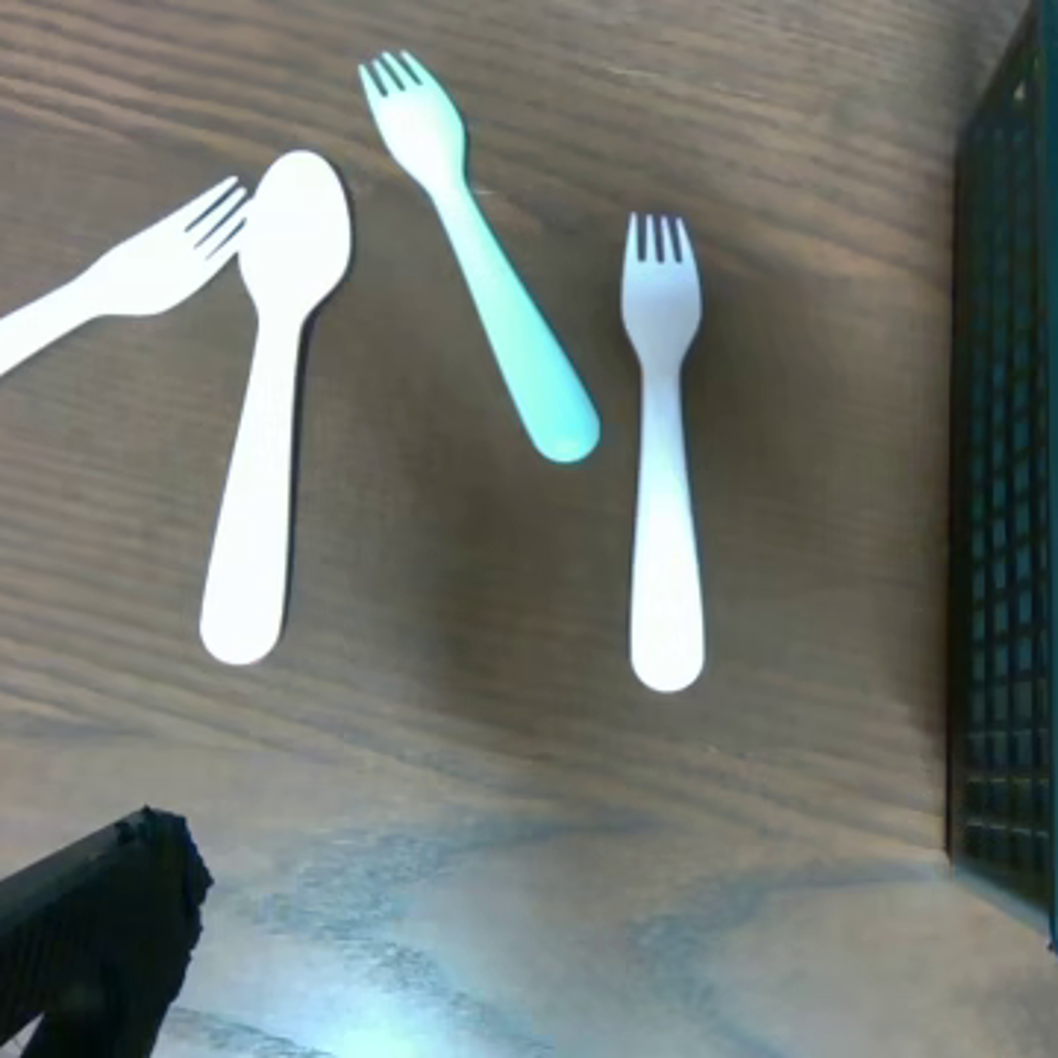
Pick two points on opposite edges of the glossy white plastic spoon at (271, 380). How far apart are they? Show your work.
Physical span: about 16.6 cm
Endpoints: (220, 658), (313, 153)
Apparent span = sqrt((313 - 220)^2 + (658 - 153)^2) = 513 px
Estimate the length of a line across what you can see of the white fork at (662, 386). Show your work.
Physical span: about 15.8 cm
Endpoints: (661, 218), (666, 691)
Apparent span = sqrt((666 - 661)^2 + (691 - 218)^2) = 473 px
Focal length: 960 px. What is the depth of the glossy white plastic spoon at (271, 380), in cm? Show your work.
Distance = focal length * physical span / apparent span = 960 * 16.6 / 513 = 31.1 cm
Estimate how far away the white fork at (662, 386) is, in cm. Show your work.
Distance = focal length * physical span / apparent span = 960 * 15.8 / 473 = 32.1 cm
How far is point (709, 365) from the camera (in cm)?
31.5
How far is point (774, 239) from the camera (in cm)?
32.9
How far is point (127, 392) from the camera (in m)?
0.290
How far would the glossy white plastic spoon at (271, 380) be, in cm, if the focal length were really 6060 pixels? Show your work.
Distance = focal length * physical span / apparent span = 6060 * 16.6 / 513 = 196.1 cm
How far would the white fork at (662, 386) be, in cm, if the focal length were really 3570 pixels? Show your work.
Distance = focal length * physical span / apparent span = 3570 * 15.8 / 473 = 119.3 cm
